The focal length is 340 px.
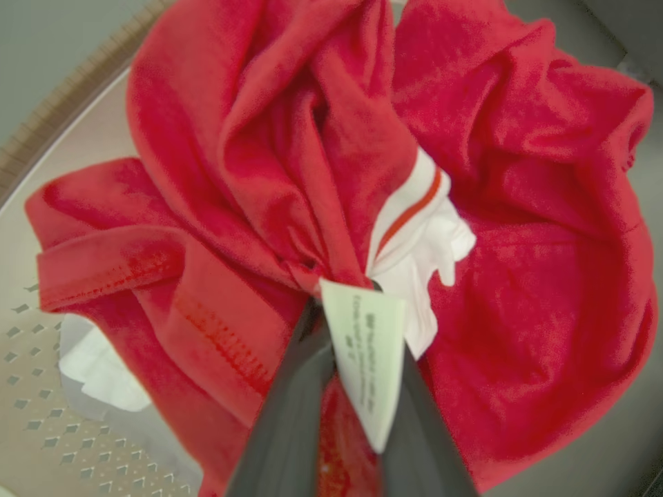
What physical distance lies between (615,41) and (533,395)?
40.7 cm

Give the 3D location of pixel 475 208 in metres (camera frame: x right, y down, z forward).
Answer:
(0.077, -0.021, 0.177)

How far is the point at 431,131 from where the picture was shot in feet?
0.539

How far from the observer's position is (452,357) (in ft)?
0.544

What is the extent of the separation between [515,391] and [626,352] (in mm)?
45

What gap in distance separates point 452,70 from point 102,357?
25.0cm

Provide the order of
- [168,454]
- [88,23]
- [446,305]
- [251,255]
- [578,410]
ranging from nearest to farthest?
[251,255]
[578,410]
[446,305]
[168,454]
[88,23]

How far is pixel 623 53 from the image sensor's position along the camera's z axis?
0.341 m

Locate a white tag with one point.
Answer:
[364,359]

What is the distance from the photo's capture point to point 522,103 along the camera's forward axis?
5.64 inches

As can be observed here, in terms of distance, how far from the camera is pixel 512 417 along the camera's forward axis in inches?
5.45

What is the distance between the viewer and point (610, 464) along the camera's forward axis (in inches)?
12.21

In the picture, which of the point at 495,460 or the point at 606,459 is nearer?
the point at 495,460

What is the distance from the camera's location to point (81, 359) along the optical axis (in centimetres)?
20.4

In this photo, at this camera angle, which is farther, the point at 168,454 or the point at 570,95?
the point at 168,454

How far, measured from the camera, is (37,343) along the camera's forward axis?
0.189 metres

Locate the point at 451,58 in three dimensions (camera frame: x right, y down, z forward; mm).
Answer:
(52, -82, 145)

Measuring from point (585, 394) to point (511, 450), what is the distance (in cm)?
3.8
